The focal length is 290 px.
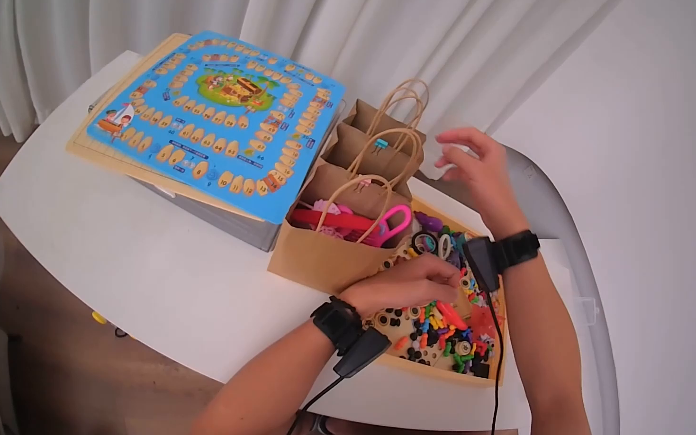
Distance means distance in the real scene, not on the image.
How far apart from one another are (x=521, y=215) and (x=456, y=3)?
0.625 m

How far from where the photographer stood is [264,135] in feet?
1.088

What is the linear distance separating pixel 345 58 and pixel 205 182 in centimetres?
60.5

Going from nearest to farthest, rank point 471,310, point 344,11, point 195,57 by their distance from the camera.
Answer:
point 195,57
point 471,310
point 344,11

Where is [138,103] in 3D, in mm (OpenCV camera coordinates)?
(-266, -141, 277)

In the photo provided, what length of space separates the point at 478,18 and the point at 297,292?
81.6cm

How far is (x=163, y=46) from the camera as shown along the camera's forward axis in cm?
34.0

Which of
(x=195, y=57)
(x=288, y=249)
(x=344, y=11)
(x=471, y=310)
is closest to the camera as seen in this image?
(x=288, y=249)

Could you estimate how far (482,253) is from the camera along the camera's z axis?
0.321 m

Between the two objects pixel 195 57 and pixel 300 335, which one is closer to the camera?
pixel 300 335

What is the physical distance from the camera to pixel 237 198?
0.281 metres

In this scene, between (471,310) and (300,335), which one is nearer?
(300,335)

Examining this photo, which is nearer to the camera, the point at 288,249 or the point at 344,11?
the point at 288,249

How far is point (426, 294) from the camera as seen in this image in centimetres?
31.9

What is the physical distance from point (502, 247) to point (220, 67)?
45.4 centimetres

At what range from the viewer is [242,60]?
382 mm

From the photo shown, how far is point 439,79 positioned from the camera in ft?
2.532

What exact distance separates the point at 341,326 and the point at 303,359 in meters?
0.057

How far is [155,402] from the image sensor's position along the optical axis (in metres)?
0.632

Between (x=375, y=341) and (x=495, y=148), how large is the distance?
282 millimetres

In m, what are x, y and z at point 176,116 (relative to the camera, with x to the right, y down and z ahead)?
(-0.208, -0.120, 0.293)

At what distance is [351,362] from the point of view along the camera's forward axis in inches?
12.01

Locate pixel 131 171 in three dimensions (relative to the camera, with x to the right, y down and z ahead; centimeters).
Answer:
(-23.8, -4.9, 25.3)
